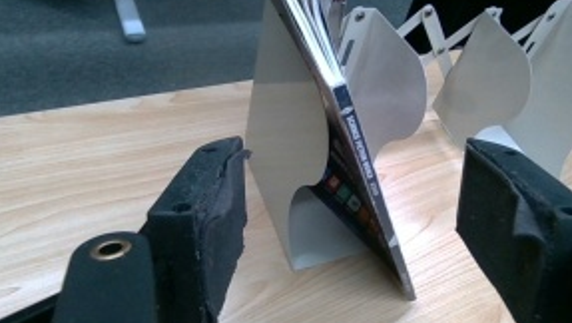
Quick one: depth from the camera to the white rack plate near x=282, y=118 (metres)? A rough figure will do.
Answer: 0.32 m
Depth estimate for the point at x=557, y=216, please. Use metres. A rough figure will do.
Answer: 0.07 m
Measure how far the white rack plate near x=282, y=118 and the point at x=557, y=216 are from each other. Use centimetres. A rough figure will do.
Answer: 26 cm
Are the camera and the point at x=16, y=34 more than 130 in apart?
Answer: No
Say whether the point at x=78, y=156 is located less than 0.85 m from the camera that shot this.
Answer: Yes
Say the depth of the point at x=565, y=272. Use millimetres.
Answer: 69 mm
